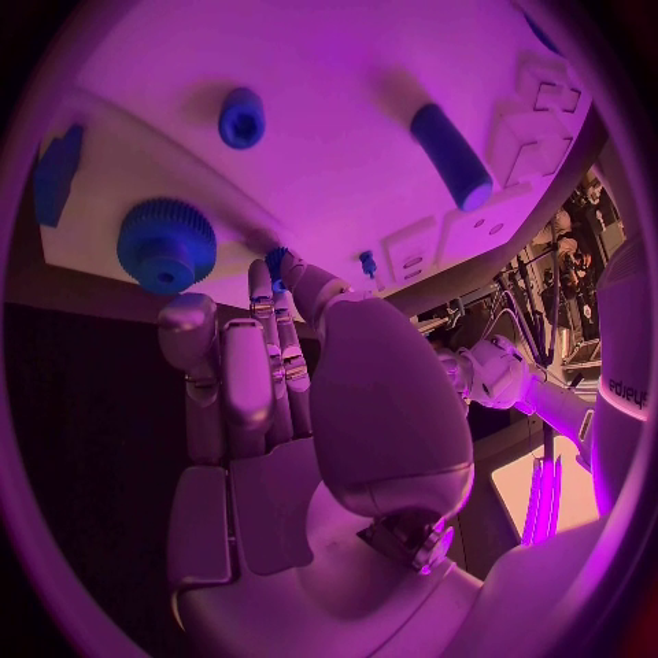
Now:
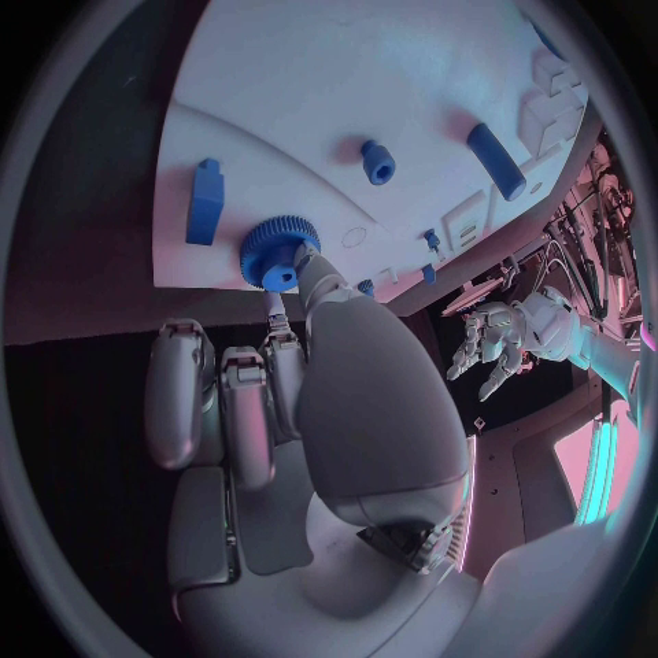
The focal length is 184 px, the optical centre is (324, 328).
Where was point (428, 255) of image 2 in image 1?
[364, 281]
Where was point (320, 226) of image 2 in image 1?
[209, 219]
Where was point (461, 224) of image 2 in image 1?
[405, 252]
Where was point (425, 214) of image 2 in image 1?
[358, 229]
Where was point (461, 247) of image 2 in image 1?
[404, 280]
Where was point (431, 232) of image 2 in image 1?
[367, 254]
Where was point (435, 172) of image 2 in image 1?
[367, 168]
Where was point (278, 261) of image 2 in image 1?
[151, 255]
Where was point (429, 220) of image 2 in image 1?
[364, 238]
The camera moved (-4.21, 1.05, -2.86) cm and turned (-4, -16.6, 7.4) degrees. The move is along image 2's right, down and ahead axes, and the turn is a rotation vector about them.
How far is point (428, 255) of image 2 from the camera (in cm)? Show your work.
In image 1: (364, 281)
Lens distortion: too large to triangulate
Depth by eye ≈ 24.0 cm
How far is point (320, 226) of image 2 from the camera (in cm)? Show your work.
In image 1: (209, 219)
Lens distortion: too large to triangulate
Depth by eye ≈ 12.7 cm
